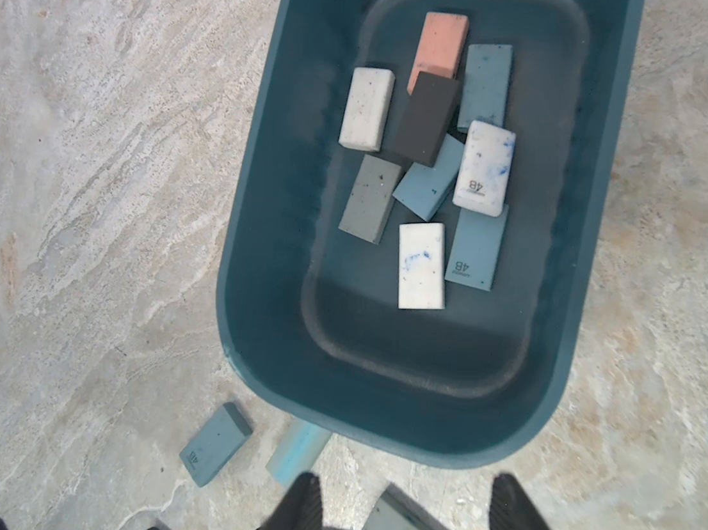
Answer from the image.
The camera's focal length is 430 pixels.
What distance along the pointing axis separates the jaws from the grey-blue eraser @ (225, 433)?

Still 0.126 metres.

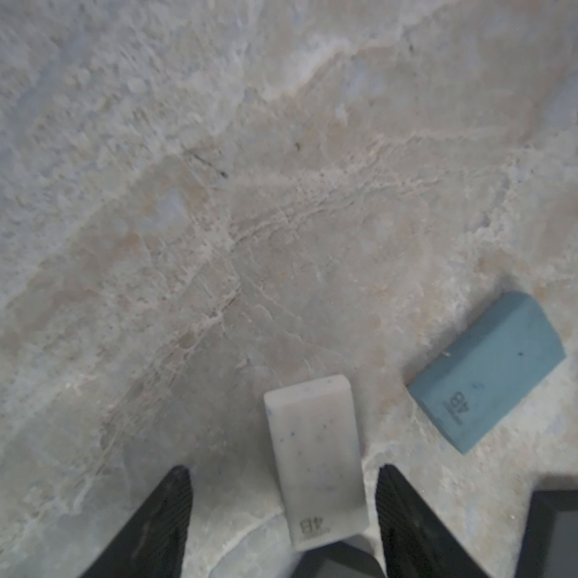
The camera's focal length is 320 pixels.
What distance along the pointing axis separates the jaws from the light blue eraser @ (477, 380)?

Still 0.012 metres.

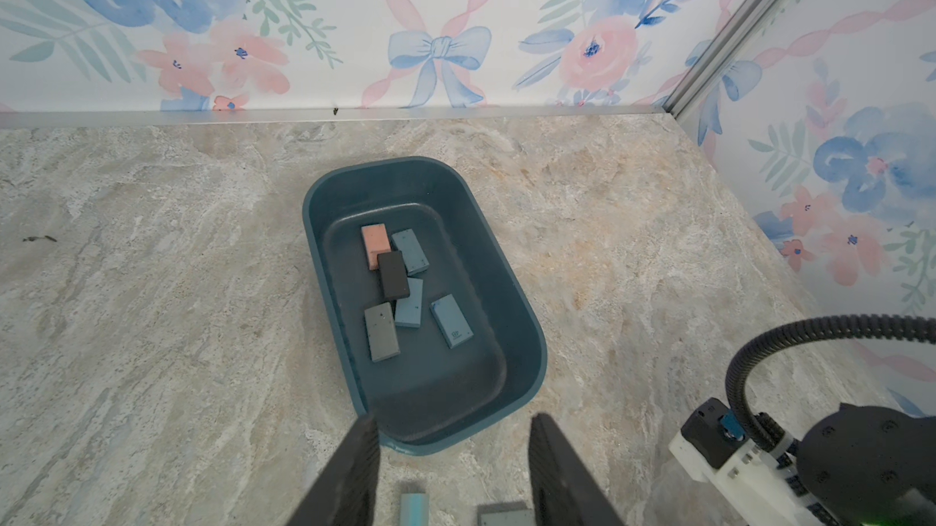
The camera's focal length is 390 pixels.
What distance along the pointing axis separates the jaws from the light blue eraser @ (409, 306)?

Still 0.227 metres.

